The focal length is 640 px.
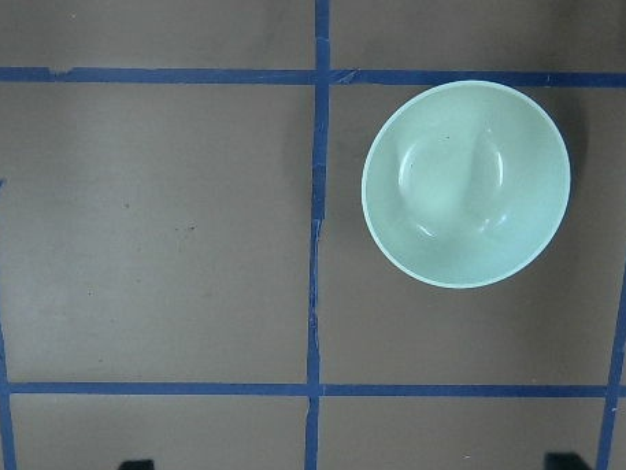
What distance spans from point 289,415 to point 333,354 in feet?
0.206

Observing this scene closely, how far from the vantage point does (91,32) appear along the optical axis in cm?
43.9

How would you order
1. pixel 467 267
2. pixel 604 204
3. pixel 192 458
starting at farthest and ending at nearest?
pixel 192 458, pixel 604 204, pixel 467 267

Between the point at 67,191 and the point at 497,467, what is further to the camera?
the point at 497,467

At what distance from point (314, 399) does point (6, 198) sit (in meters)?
0.279

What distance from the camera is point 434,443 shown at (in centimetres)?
51.4

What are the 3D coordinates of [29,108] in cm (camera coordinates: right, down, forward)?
(-20.2, -9.0, 45.0)

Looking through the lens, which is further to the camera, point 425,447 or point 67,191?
point 425,447

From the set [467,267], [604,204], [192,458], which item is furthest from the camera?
[192,458]

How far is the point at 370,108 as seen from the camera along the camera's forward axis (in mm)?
455

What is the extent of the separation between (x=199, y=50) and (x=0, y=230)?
0.200 m

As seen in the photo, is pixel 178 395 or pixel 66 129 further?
pixel 178 395

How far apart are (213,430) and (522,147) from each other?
0.319 meters

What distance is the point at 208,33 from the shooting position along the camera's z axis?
1.446 feet

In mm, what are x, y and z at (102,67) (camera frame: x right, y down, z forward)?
(-148, -117, 444)

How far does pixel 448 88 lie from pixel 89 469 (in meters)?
0.405

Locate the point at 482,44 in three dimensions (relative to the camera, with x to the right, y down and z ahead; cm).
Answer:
(11.8, -13.2, 44.7)

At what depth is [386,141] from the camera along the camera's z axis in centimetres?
43.1

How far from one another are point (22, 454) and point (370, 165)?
0.365 metres

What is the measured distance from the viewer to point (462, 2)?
44.0 centimetres

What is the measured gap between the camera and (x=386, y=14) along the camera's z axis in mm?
441

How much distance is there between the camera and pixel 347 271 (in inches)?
18.96

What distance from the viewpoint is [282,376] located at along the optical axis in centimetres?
49.9
